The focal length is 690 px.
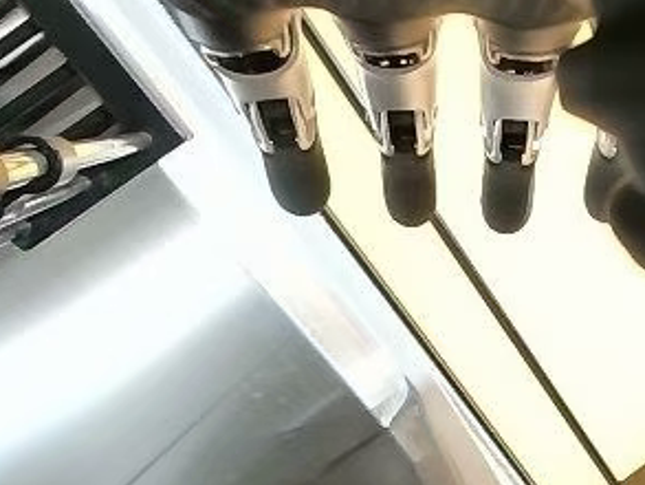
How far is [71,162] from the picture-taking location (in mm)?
208

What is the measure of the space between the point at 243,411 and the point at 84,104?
17.2cm

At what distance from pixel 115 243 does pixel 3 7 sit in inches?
4.32

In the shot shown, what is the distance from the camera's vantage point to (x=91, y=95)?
1.188ft

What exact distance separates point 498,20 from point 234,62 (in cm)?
5.8

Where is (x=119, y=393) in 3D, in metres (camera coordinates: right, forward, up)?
(-0.107, 0.394, -0.083)

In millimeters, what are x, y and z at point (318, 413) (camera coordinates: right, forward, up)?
(-3, 401, -99)

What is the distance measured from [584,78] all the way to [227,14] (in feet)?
0.19

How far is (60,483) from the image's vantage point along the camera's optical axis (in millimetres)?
400

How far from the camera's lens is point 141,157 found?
1.187 ft

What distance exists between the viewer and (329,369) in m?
0.40

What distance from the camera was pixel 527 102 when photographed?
5.93 inches

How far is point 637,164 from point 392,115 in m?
0.11

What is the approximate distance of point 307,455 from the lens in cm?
40.0

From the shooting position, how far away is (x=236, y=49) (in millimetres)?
125

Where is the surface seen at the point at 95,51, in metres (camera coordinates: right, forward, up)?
(-0.099, 0.360, 0.083)

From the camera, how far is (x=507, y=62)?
140 millimetres

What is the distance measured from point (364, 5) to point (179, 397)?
33.7 cm
